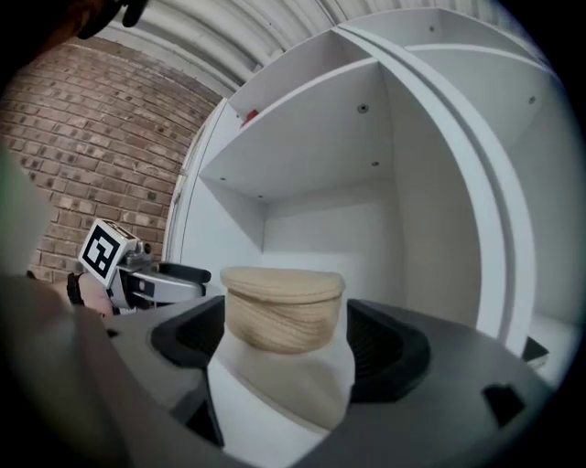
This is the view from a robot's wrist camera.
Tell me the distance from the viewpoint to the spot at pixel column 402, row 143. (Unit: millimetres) Roughly 122 millimetres.
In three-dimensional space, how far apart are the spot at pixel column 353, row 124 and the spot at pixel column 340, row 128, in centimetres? Roughly 2.0 centimetres.
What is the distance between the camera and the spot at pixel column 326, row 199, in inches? Roughly 13.6 inches.
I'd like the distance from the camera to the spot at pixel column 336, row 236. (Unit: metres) Roughly 0.317 metres.
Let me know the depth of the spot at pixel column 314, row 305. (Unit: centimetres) Roughly 14.2 centimetres.
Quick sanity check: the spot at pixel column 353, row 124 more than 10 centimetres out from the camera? Yes.
